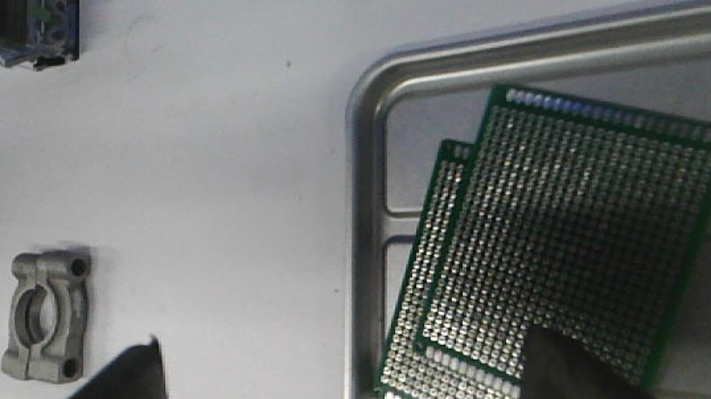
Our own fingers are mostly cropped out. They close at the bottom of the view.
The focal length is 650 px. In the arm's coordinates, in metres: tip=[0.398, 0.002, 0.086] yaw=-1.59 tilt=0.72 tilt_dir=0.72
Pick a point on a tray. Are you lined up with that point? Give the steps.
Tray: pixel (366, 301)
Going straight down, the gripper lands at: (486, 355)
Error right in the picture ≈ -0.036 m
Error up in the picture ≈ 0.015 m
Picture right, in the arm's axes = (cos(yaw), sin(yaw)) = (cos(-1.59), sin(-1.59)) = (-0.019, -1.000)
Picture up, in the arm's axes = (-sin(yaw), cos(yaw)) = (1.000, -0.019)
Move = error right × picture right + error up × picture up = -0.036 × (-0.019, -1.000) + 0.015 × (1.000, -0.019) = (0.016, 0.036) m
New position = tip + move = (0.398, 0.002) + (0.016, 0.036) = (0.414, 0.038) m
Length of the move = √(0.016² + 0.036²) = 0.039 m
Lined up (within 0.02 m)? 0.039 ≥ 0.02, so no
